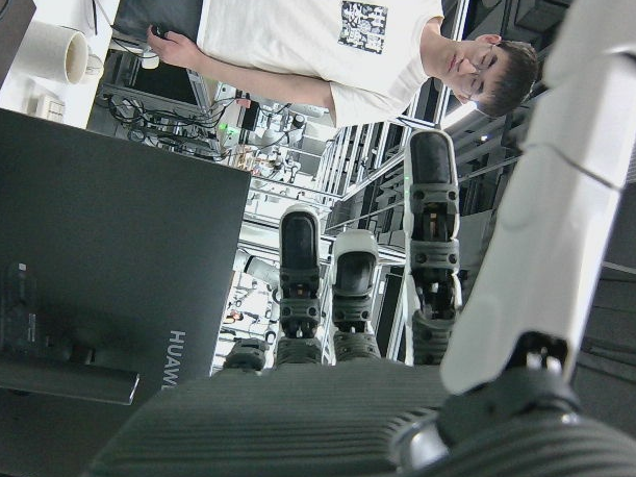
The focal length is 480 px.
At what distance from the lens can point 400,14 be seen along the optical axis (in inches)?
47.96

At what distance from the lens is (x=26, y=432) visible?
0.70 meters

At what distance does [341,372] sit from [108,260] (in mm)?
579

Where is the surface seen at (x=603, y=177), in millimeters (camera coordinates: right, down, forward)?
(52, -11, 89)

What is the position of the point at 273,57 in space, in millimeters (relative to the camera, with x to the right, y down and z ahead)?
(-114, -458, 1226)

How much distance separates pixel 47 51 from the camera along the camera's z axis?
2.127 ft

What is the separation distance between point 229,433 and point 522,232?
0.07 metres

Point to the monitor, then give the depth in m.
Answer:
(104, 259), 0.626 m

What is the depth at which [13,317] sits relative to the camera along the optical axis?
629mm

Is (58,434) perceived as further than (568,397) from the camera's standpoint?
Yes

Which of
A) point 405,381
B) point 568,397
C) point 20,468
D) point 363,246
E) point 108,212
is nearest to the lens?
point 568,397

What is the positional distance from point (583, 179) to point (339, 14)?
1227 millimetres

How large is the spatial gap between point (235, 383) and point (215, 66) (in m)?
1.25

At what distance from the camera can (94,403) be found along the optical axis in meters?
0.66

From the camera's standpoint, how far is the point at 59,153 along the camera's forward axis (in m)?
0.61

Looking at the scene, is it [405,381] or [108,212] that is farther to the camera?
[108,212]

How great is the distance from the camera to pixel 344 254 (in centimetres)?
21.1

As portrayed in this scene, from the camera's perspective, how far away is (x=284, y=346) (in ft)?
0.64
